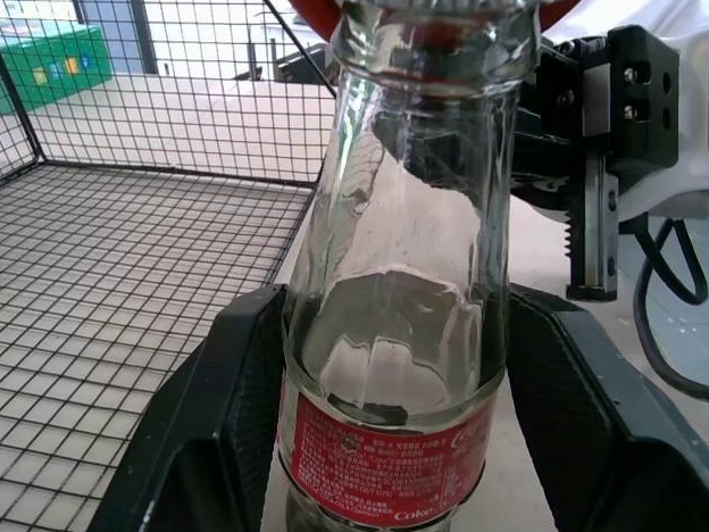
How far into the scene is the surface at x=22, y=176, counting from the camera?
approx. 0.382m

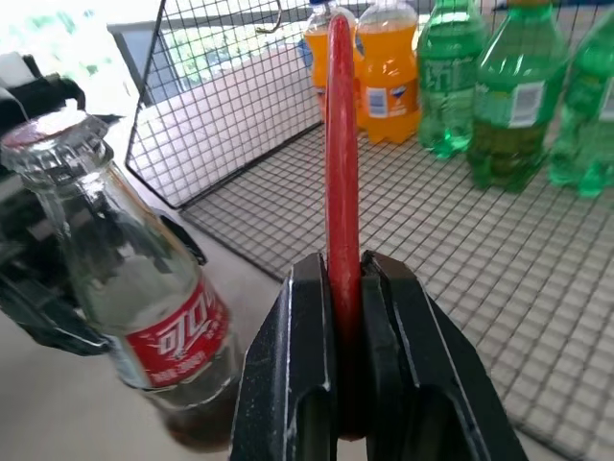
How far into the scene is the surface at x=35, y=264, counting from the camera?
approx. 0.177m

